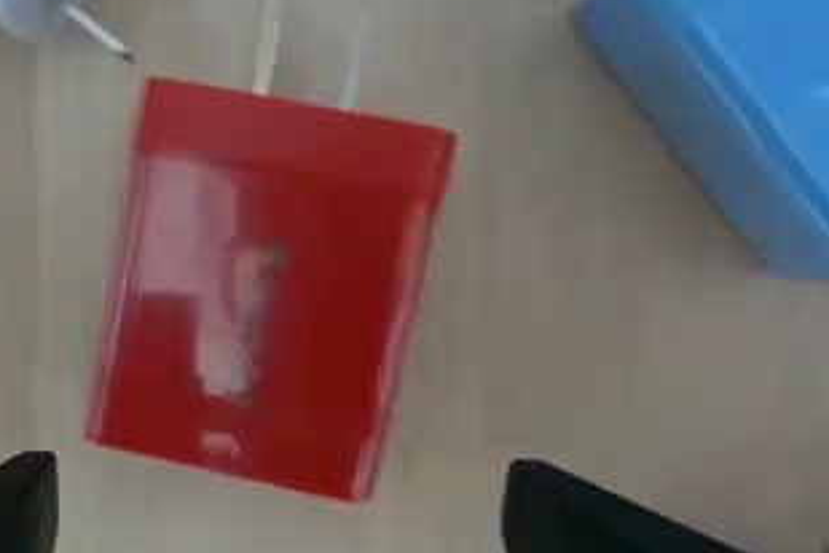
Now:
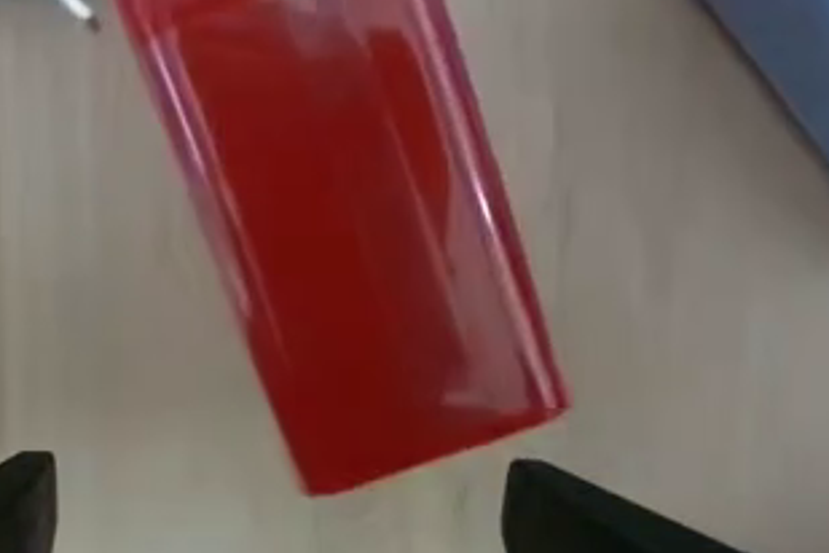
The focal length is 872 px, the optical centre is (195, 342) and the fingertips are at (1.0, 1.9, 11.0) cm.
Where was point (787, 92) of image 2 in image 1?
[667, 132]
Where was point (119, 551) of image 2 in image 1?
[123, 512]
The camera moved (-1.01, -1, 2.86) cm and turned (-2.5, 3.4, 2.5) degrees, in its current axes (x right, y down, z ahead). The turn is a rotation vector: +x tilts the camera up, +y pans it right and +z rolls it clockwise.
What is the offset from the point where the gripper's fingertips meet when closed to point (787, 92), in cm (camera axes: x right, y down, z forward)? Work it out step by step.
Match in image 1: (667, 132)
Lens distortion: small
Without the rotation = (667, 132) rotated by (2.5, -3.4, -2.5) degrees = (597, 79)
Parallax in x = 597 − 787 = -190 px
Pixels from centre = 597 − 195 = 402 px
Depth = (focal length × move right − pixels from centre × move ahead) ÷ parallax = (872 × (-1.01) − 402 × 2.86) ÷ (-190) = (-880.72 − 1149.72) ÷ (-190) = -2030.44 ÷ (-190) = 10.7 cm
Right of the camera = (x − centre x) × depth ÷ focal length = (787 − 195) × 10.7 ÷ 872 = 7.3 cm
Down from the camera = (y − centre y) × depth ÷ focal length = (92 − 342) × 10.7 ÷ 872 = -3.1 cm
Offset = (right, down, depth) − fingertips = (7.3, -3.1, 10.7) − (1.0, 1.9, 11.0) = (6.3, -5.0, -0.3) cm
Would closing now pinch that exact spot? no
